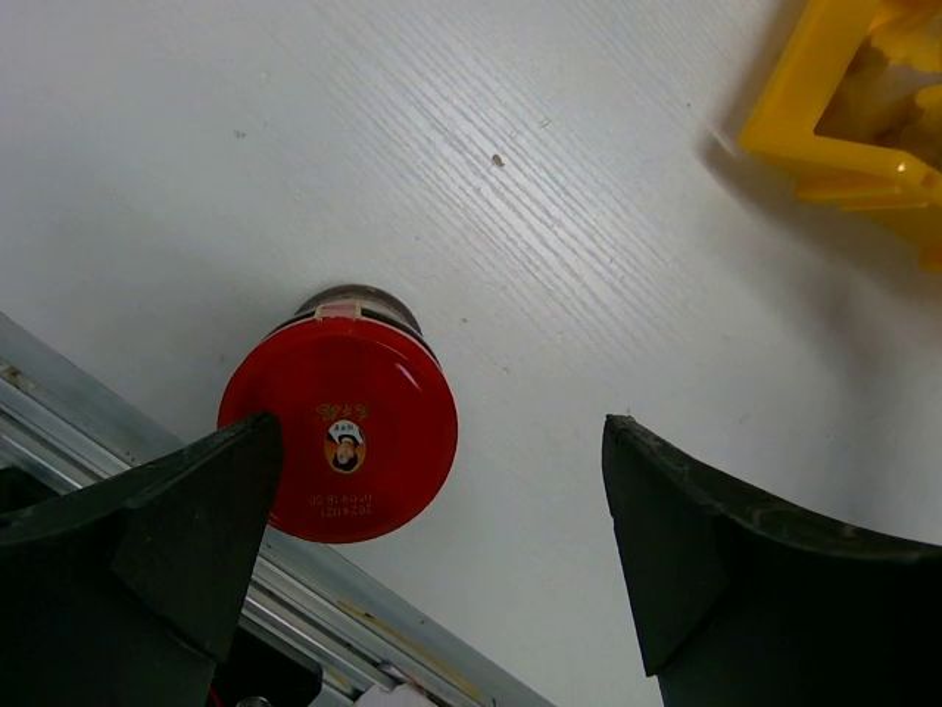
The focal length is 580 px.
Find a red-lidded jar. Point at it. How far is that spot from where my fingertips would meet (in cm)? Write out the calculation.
Where the fingertips would meet: at (439, 424), depth ≈ 14.9 cm
Red-lidded jar: at (348, 374), depth ≈ 15.5 cm
Ahead = object depth - fingertip depth = 15.5 - 14.9 = 0.6 cm
Right of the fingertips ≈ -2.5 cm
Down from the fingertips ≈ -1.3 cm
Total distance = sqrt(ahead^2 + right^2 + down^2) = sqrt(0.6^2 + (-2.5)^2 + (-1.3)^2) = 2.9 cm
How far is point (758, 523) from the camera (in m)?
0.078
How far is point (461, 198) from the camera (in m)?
0.281
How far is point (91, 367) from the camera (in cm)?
27.2
